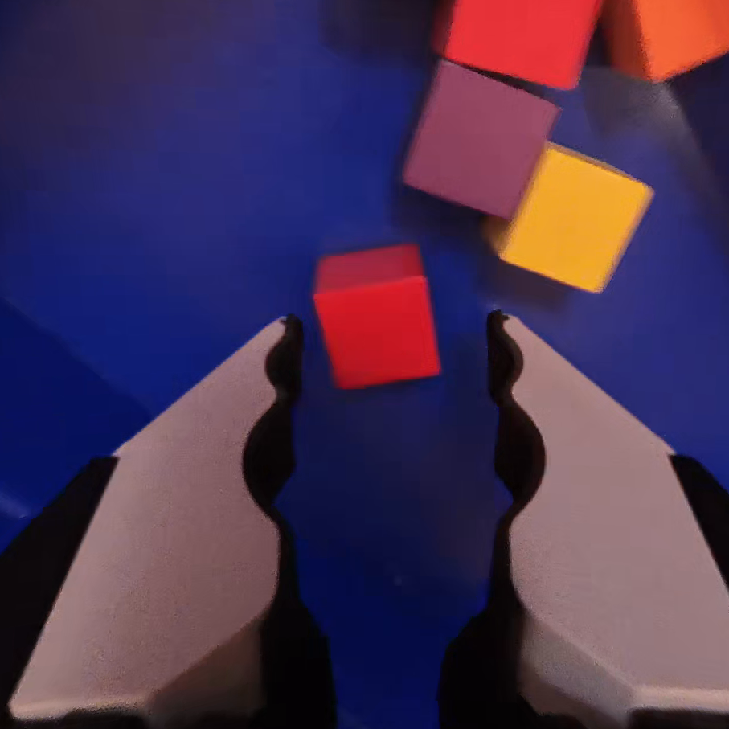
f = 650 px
Question: Report the depth value at point (107, 69). I need it in metres. Format: JSON
Answer: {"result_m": 0.146}

Question: How much more remote from the camera is point (97, 293) than point (120, 687)? I need it in metres. Format: JSON
Answer: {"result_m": 0.106}

Question: From where this photo was taken, how far away is point (464, 706)? I need it in metres. Format: JSON
Answer: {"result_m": 0.145}

